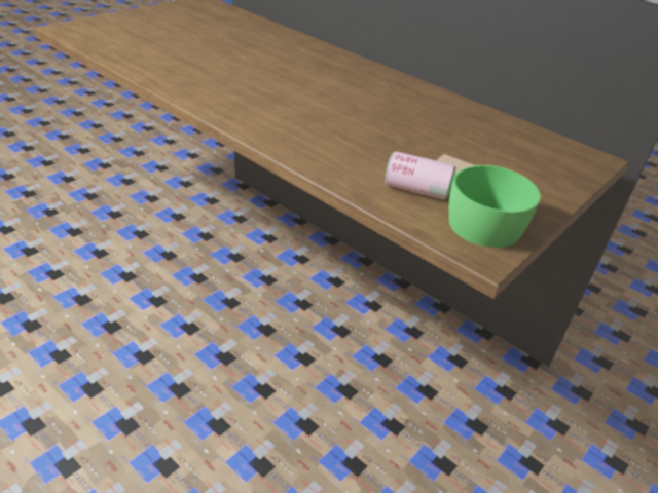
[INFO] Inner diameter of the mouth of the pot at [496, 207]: 14 cm
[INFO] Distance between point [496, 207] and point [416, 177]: 16 cm
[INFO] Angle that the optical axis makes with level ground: 38 deg
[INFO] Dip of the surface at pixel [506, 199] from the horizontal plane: 81 deg
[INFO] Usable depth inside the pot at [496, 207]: 8 cm
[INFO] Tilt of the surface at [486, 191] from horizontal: 82 deg
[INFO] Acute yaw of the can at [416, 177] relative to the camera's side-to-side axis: 18 deg
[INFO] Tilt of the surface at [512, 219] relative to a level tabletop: 88 deg
